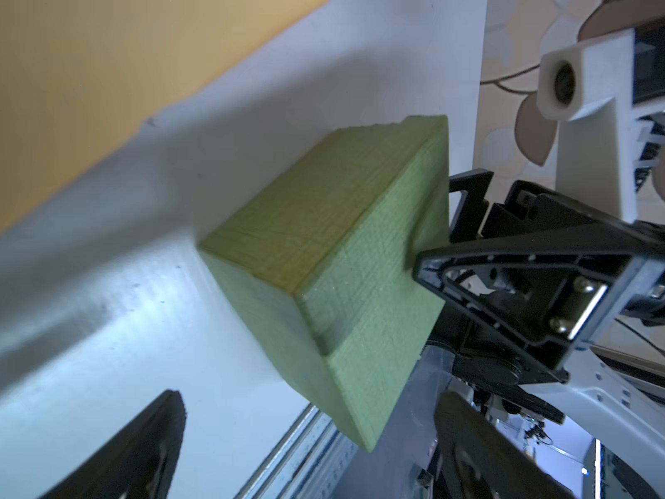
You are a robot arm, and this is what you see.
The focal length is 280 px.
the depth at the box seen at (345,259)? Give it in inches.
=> 4.5
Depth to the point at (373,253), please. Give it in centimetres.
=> 13.1
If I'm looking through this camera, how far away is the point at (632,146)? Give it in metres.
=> 0.159
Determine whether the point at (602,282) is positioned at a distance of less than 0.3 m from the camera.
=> Yes
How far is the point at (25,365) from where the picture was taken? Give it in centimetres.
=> 9.1
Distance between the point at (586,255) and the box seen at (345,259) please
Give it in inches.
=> 4.7
